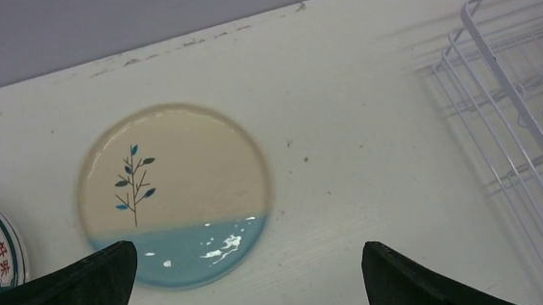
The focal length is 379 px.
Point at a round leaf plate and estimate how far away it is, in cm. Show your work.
Pixel: (175, 196)
Edges: (99, 138), (250, 248)
Size in pixels = sqrt((250 - 99)**2 + (248 - 138)**2) = 187 px
Real size ~ 20.7 cm
Depth = focal length * real size / size in pixels = 379 * 20.7 / 187 = 42.0 cm
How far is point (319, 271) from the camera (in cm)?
40.4
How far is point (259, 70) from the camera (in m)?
0.46
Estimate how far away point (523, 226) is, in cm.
44.2
